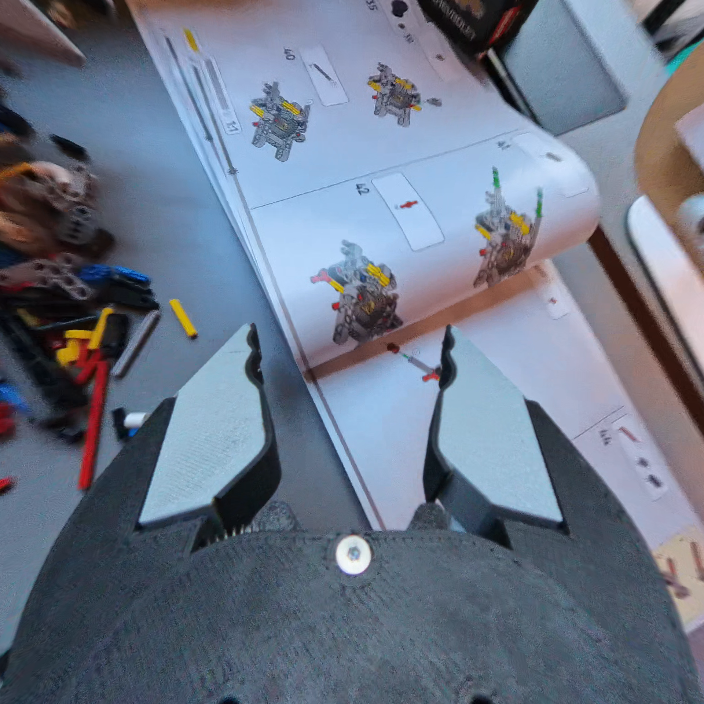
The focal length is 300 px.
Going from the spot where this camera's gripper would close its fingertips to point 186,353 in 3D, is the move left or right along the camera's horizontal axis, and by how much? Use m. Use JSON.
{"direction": "left", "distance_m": 0.093}

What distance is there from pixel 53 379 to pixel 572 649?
20.6 cm

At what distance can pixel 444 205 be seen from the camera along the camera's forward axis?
166 mm

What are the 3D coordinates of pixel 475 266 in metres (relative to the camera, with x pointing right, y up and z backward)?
(0.069, 0.048, -0.165)

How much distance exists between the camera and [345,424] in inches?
6.70

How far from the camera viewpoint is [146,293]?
164 mm

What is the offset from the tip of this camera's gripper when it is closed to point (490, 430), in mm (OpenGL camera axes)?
(37, -35, 75)

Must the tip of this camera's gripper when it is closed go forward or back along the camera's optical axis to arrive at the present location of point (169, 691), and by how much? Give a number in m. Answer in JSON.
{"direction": "back", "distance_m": 0.116}

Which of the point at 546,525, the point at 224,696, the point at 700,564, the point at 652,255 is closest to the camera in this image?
the point at 224,696

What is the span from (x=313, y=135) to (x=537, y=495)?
22.7 centimetres

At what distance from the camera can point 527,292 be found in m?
0.203

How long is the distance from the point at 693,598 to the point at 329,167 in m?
0.359

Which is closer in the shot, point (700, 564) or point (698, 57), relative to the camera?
point (698, 57)

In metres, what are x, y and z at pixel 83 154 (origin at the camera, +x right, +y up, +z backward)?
(-0.158, 0.116, -0.174)

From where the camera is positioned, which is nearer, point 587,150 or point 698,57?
point 698,57

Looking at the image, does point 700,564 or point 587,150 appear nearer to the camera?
point 700,564

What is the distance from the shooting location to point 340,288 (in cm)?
14.9

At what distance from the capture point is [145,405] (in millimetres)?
159

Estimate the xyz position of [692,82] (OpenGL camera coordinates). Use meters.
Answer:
(0.163, 0.129, -0.142)

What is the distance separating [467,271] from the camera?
16.4cm

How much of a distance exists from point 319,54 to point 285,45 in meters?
0.024

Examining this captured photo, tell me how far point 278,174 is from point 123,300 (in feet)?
0.378

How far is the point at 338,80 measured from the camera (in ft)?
0.683

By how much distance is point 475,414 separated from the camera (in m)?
0.083

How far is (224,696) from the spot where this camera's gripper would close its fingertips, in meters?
0.130

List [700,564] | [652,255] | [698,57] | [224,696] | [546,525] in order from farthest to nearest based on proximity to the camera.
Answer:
[652,255]
[700,564]
[698,57]
[546,525]
[224,696]

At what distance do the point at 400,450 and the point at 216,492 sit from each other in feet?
0.416
